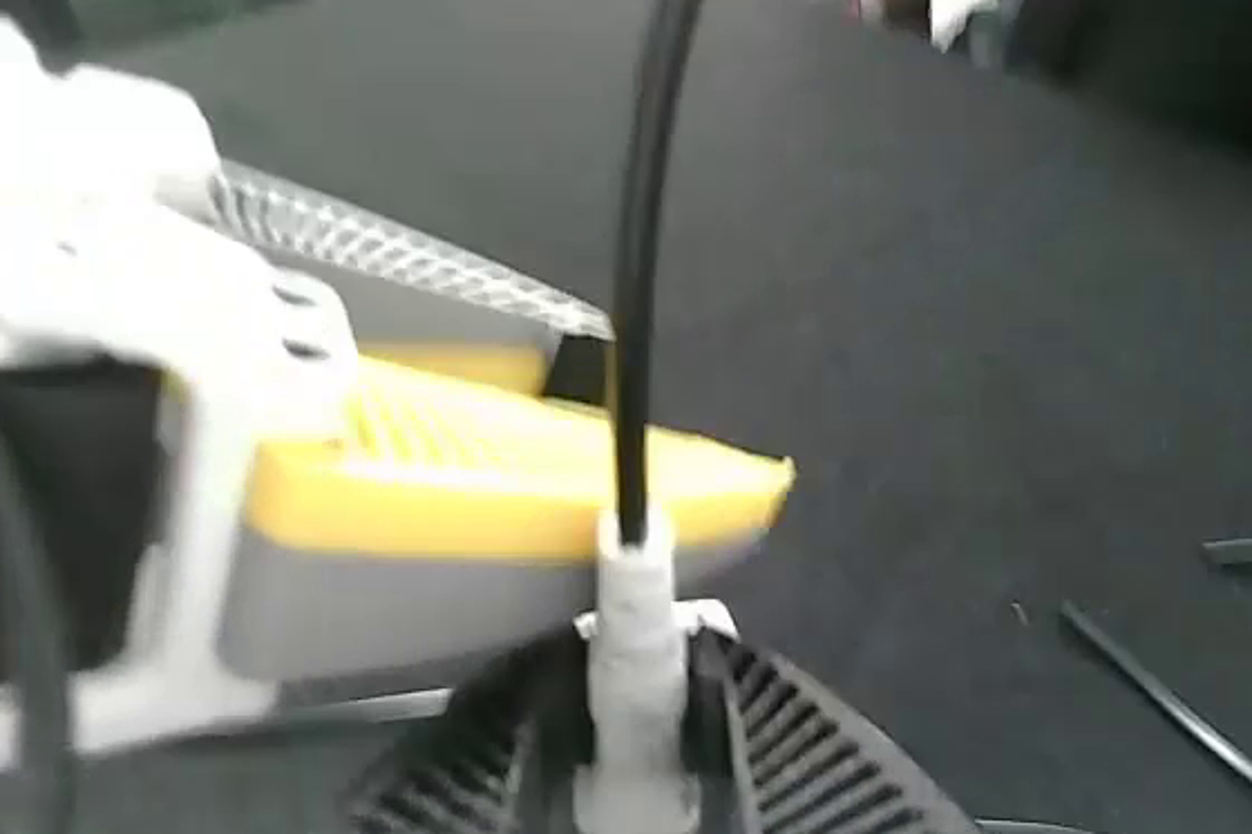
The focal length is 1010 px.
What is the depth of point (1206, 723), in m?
0.245
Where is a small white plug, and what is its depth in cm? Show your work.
Position in the image: (638, 797)
Endpoints: (589, 678), (687, 678)
Span in pixels = 687 − 589 = 98 px
Physical span ≈ 1.1 cm
Distance from the camera = focal length × physical span ÷ span in pixels = 1010 × 1.1 ÷ 98 = 11.3 cm
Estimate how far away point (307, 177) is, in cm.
43.5
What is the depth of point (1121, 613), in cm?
26.8
